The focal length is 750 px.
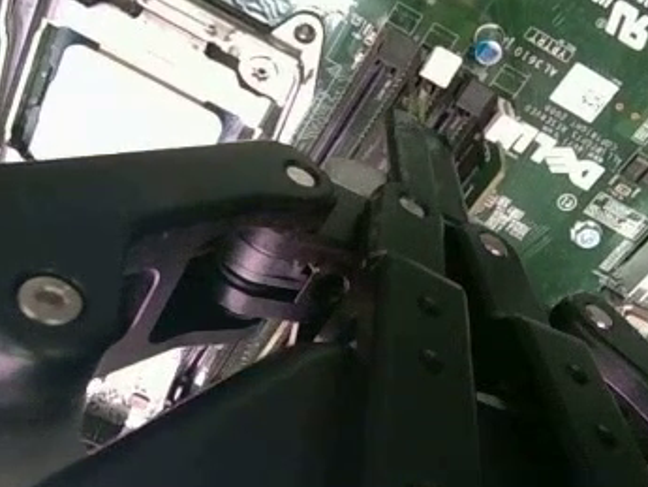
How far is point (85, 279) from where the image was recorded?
3.09 inches

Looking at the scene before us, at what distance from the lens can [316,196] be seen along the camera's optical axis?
12.0cm

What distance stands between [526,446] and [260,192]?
0.050 m

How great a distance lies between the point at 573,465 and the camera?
8.2 cm

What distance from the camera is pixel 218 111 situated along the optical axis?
0.618 feet

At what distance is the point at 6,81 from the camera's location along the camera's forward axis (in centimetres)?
19.2

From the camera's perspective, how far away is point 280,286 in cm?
11.8

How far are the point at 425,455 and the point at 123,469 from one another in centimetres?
2.8

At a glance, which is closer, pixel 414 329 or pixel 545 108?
pixel 414 329

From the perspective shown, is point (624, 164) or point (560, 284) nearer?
point (624, 164)

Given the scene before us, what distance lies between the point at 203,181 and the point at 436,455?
0.167 ft

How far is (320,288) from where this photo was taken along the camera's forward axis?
121 mm

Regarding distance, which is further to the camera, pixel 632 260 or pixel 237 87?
pixel 632 260

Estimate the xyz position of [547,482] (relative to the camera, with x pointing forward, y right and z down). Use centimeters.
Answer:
(8.5, 2.5, 2.7)

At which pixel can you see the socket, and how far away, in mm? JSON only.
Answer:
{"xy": [123, 94], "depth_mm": 186}

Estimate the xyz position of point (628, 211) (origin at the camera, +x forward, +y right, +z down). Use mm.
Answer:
(196, 82, -9)

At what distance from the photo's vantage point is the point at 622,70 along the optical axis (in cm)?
17.4
